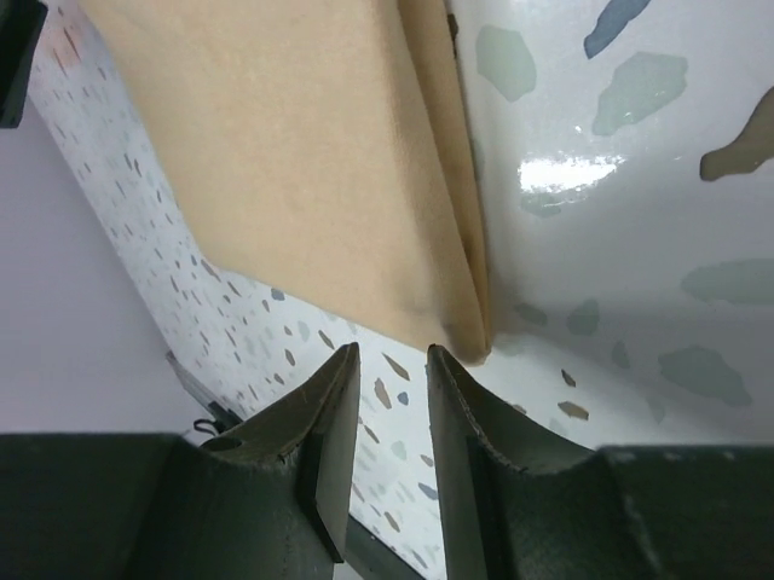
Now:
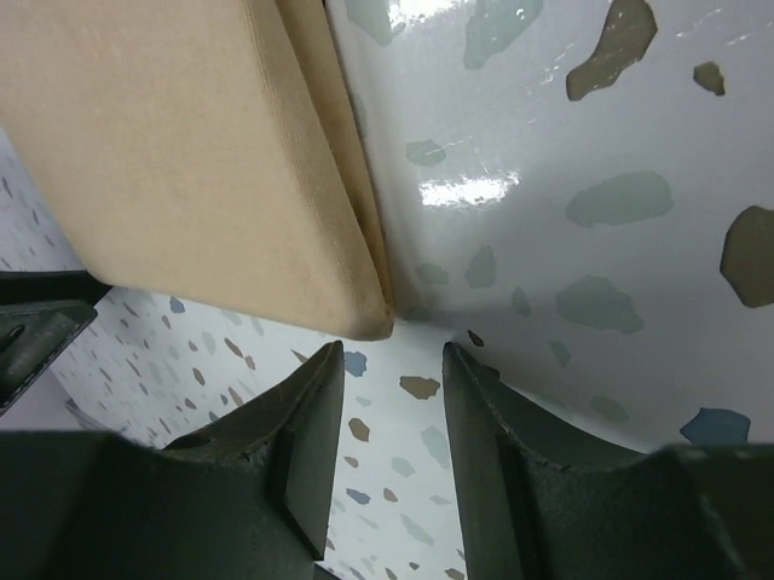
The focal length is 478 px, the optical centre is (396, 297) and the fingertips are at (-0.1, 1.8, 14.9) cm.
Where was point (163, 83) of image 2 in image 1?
[292, 109]
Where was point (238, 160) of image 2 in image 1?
[358, 189]
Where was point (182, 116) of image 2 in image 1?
[306, 140]
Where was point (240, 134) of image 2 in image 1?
[362, 169]
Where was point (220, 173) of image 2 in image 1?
[338, 196]
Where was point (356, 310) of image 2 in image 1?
[453, 336]
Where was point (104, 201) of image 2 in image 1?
[224, 198]
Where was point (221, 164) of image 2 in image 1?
[340, 189]
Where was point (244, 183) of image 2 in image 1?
[361, 209]
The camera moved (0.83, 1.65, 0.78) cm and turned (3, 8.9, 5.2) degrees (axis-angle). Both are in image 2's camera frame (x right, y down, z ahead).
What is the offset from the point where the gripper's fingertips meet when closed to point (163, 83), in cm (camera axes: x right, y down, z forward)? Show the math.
Match in image 1: (292, 109)
Lens distortion: small
Corrected for the turn = (292, 109) rotated by (-3, -8.9, -5.2) degrees = (197, 143)
Disparity in y = 143 − 83 = 60 px
Pixels from centre = 143 − 297 = -154 px
Depth = (focal length × move down − pixels from centre × move ahead) / disparity = (478 × 1.65 − (-154) × 0.78) / 60 = (788.7 − (-120.12)) / 60 = 908.82 / 60 = 15.1 cm
Right of the camera = (x − centre x) × depth / focal length = (163 − 396) × 15.1 / 478 = -7.4 cm
Down from the camera = (y − centre y) × depth / focal length = (83 − 297) × 15.1 / 478 = -6.8 cm
From the fingertips = (right, down, depth) − fingertips = (-7.4, -6.8, 15.1) − (-0.1, 1.8, 14.9) = (-7.3, -8.6, 0.2) cm
Would closing now pinch that exact spot? no
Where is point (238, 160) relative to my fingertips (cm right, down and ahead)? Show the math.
Match in image 1: (358, 189)
Lens distortion: small
Corrected for the turn = (358, 189) rotated by (-3, -8.9, -5.2) degrees = (274, 220)
Disparity in y = 220 − 160 = 60 px
Pixels from centre = 220 − 297 = -77 px
Depth = (focal length × move down − pixels from centre × move ahead) / disparity = (478 × 1.65 − (-77) × 0.78) / 60 = (788.7 − (-60.06)) / 60 = 848.76 / 60 = 14.1 cm
Right of the camera = (x − centre x) × depth / focal length = (238 − 396) × 14.1 / 478 = -4.7 cm
Down from the camera = (y − centre y) × depth / focal length = (160 − 297) × 14.1 / 478 = -4.0 cm
From the fingertips = (right, down, depth) − fingertips = (-4.7, -4.0, 14.1) − (-0.1, 1.8, 14.9) = (-4.6, -5.8, -0.8) cm
Would closing now pinch that exact spot? no
